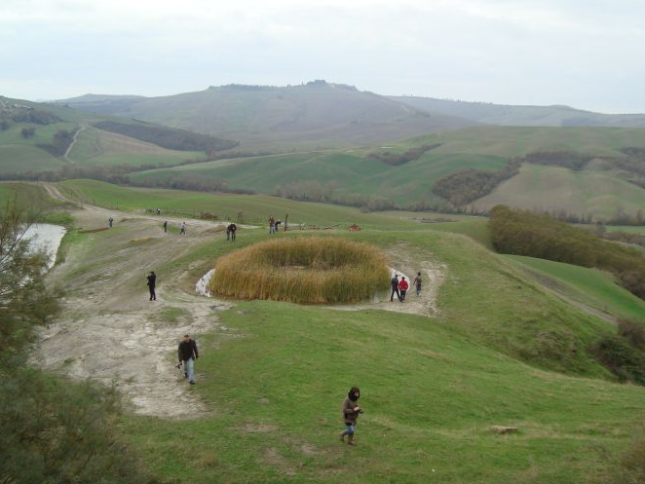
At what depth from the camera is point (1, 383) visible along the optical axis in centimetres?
877

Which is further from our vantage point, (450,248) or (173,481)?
(450,248)

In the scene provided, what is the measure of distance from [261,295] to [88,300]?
10.2 metres

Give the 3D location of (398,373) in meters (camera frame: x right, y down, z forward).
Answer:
(2.58, 4.49, 19.15)

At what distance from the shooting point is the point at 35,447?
330 inches

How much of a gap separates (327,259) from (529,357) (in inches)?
535

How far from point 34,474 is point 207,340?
1415 cm

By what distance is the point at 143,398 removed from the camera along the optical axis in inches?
671

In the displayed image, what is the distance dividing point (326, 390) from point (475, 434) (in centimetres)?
454

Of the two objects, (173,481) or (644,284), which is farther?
(644,284)

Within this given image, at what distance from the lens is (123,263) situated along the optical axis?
4177 cm

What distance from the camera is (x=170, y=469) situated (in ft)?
42.0

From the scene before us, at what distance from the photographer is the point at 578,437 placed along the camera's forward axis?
15356mm

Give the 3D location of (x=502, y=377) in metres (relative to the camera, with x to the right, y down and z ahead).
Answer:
(6.76, 5.10, 20.97)

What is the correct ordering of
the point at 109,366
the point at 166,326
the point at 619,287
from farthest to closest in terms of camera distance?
the point at 619,287
the point at 166,326
the point at 109,366

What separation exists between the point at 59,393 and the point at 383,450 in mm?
7779

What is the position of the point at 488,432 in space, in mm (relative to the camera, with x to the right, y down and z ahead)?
(4591, 5280, 15401)

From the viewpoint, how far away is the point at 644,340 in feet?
106

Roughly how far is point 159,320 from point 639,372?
936 inches

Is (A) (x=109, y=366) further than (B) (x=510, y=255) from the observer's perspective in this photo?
No

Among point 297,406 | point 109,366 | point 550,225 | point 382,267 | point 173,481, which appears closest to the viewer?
point 173,481

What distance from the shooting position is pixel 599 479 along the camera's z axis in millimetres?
12521

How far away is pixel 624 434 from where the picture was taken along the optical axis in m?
15.6
